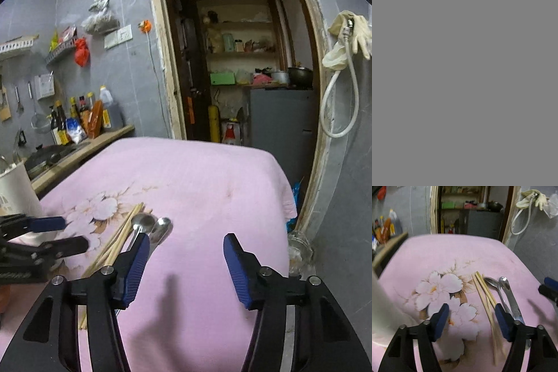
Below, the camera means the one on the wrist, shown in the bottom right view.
Compute the depth of the pink flowered cloth at (456, 254) in camera coordinates. Report lengths in m. -> 0.25 m
For my depth test, please say which of the spot at (481, 326) and the spot at (524, 236) is the farther object. -> The spot at (524, 236)
Estimate the camera's range to the spot at (515, 243). Report lengths in m. -> 0.80 m
